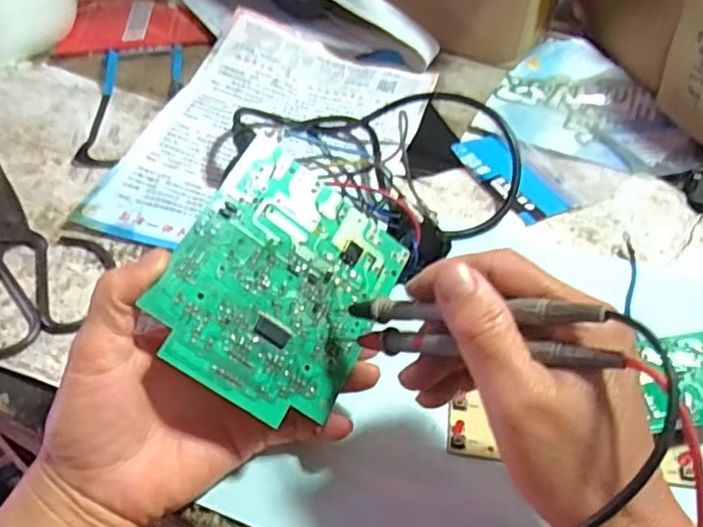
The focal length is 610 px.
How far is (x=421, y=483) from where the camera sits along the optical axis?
31.0 cm

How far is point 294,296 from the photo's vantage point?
31.2 centimetres

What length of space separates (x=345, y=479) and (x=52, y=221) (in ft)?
0.971

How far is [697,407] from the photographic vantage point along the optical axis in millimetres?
310

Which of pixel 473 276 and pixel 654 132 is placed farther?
pixel 654 132

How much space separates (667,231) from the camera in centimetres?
42.3

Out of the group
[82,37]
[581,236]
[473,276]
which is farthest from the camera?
[82,37]

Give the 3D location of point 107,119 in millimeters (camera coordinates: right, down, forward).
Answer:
(-213, -126, 538)

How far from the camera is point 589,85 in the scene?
1.773ft

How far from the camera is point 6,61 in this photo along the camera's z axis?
0.608 meters

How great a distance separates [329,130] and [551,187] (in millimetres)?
188

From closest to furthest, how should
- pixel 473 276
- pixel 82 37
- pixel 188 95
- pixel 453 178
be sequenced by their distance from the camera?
pixel 473 276
pixel 453 178
pixel 188 95
pixel 82 37

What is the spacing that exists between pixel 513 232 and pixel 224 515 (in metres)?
0.266

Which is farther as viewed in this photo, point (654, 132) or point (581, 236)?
point (654, 132)

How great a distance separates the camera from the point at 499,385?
0.710ft

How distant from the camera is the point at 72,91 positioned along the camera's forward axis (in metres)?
0.570

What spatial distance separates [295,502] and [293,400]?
0.051m

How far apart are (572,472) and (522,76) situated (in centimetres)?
44.1

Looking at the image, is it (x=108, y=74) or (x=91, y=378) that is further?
(x=108, y=74)

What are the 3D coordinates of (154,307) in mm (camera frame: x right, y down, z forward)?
(-89, 20, 278)

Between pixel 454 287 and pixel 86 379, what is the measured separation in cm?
16.5

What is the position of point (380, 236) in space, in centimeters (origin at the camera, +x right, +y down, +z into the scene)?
(1.7, -1.5, 34.3)

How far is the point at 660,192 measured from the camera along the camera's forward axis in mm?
448
